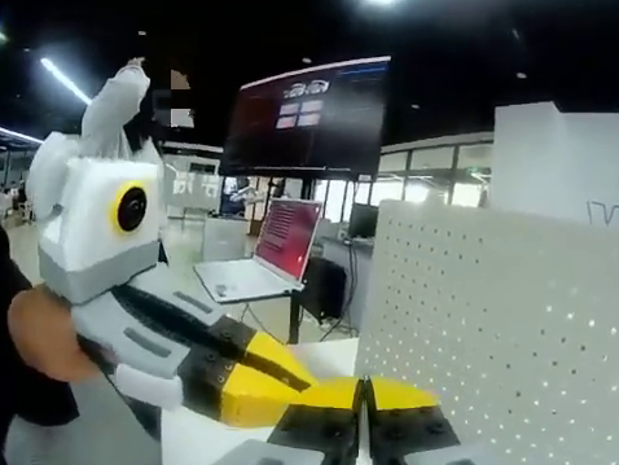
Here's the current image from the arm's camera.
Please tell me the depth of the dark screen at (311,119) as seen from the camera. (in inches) 28.2 inches.
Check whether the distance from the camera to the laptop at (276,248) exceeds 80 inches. No.
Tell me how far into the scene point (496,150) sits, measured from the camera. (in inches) 91.5 inches.
